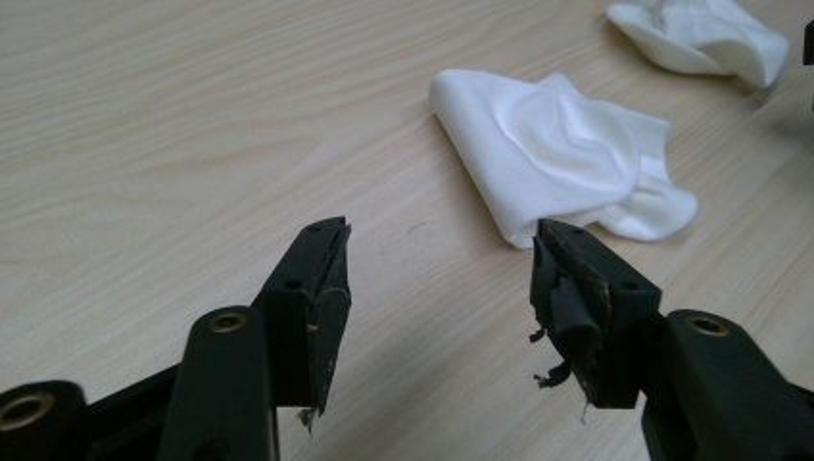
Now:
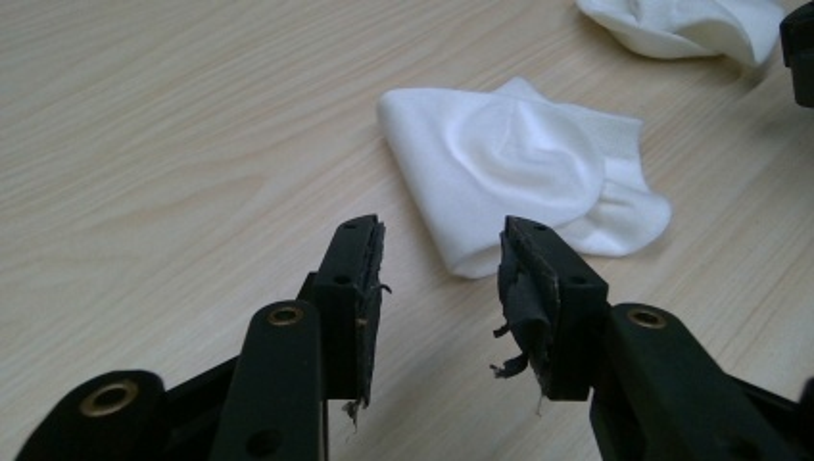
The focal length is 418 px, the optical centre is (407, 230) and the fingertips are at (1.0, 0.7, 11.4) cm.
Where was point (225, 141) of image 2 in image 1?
[276, 102]
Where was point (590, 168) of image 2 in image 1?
[627, 158]
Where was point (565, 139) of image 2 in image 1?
[605, 131]
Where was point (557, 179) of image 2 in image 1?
[600, 165]
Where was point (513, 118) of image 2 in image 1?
[558, 107]
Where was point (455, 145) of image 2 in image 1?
[506, 126]
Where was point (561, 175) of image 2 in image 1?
[603, 162]
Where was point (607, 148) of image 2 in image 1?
[640, 144]
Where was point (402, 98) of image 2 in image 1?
[457, 78]
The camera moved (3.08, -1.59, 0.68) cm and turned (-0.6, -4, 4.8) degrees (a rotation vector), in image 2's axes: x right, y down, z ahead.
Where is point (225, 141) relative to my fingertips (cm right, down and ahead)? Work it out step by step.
Same point in image 1: (276, 102)
Lens distortion: small
Without the rotation = (276, 102) rotated by (0.6, 4, -4.8) degrees = (297, 110)
Disparity in x = 297 − 225 = 72 px
Pixels from centre = 297 − 407 = -110 px
Depth = (focal length × move right − pixels from centre × move ahead) ÷ disparity = (418 × 3.08 − (-110) × 0.68) ÷ 72 = (1287.44 − (-74.8)) ÷ 72 = 1362.24 ÷ 72 = 18.9 cm
Right of the camera = (x − centre x) × depth ÷ focal length = (225 − 407) × 18.9 ÷ 418 = -8.2 cm
Down from the camera = (y − centre y) × depth ÷ focal length = (141 − 230) × 18.9 ÷ 418 = -4.0 cm
From the fingertips = (right, down, depth) − fingertips = (-8.2, -4.0, 18.9) − (1.0, 0.7, 11.4) = (-9.2, -4.7, 7.5) cm
Is that point where the fingertips would close? no
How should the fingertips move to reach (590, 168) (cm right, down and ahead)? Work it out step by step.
Same point in image 1: (627, 158)
Lens distortion: small
Without the rotation = (627, 158) rotated by (0.6, 4, -4.8) degrees = (659, 130)
Disparity in x = 659 − 590 = 69 px
Pixels from centre = 659 − 407 = 252 px
Depth = (focal length × move right − pixels from centre × move ahead) ÷ disparity = (418 × 3.08 − 252 × 0.68) ÷ 69 = (1287.44 − 171.36) ÷ 69 = 1116.08 ÷ 69 = 16.2 cm
Right of the camera = (x − centre x) × depth ÷ focal length = (590 − 407) × 16.2 ÷ 418 = 7.1 cm
Down from the camera = (y − centre y) × depth ÷ focal length = (168 − 230) × 16.2 ÷ 418 = -2.4 cm
From the fingertips = (right, down, depth) − fingertips = (7.1, -2.4, 16.2) − (1.0, 0.7, 11.4) = (6.1, -3.1, 4.8) cm
Is that point where the fingertips would close? no
